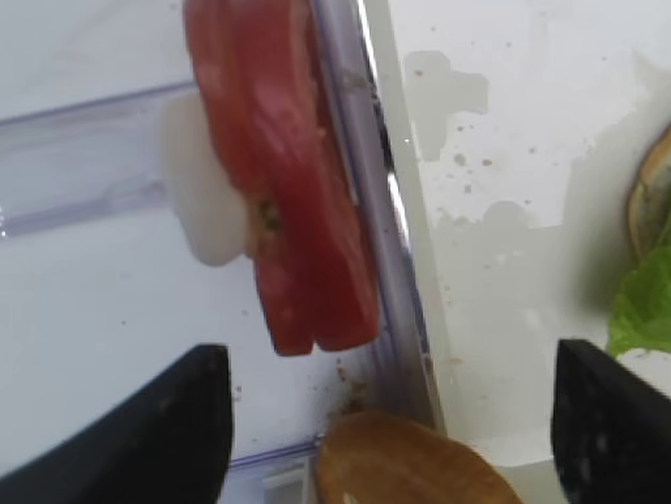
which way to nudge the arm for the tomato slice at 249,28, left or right left
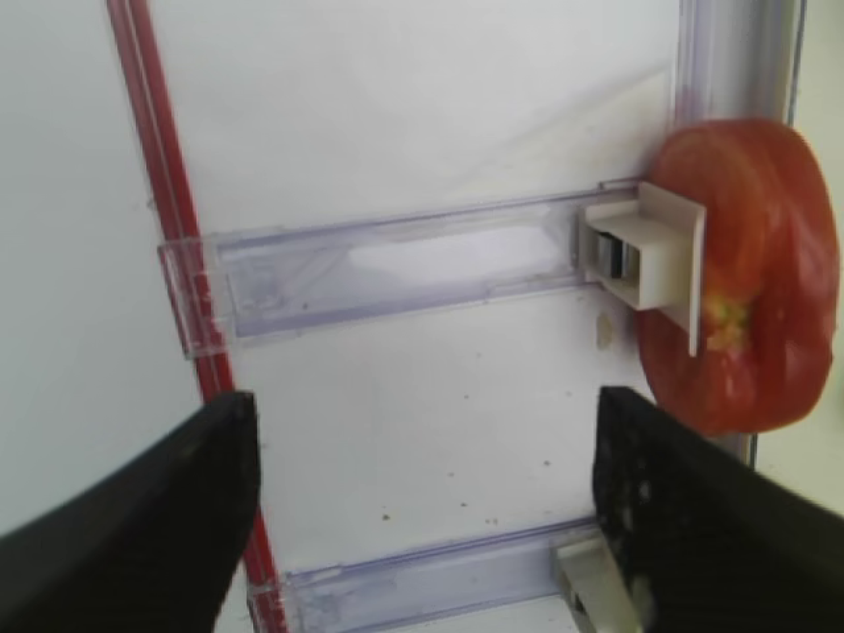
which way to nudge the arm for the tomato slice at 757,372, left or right right
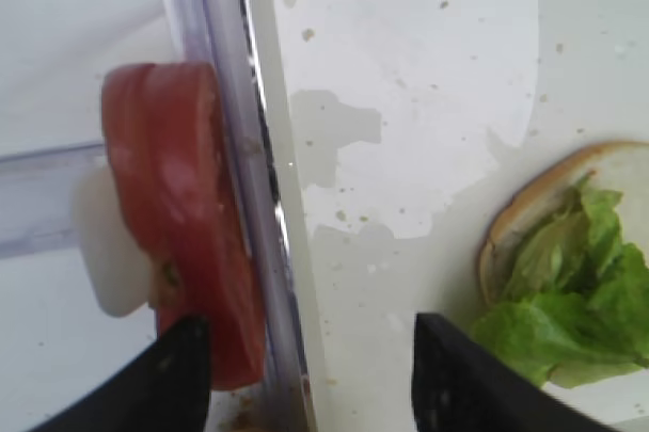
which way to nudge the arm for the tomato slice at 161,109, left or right left
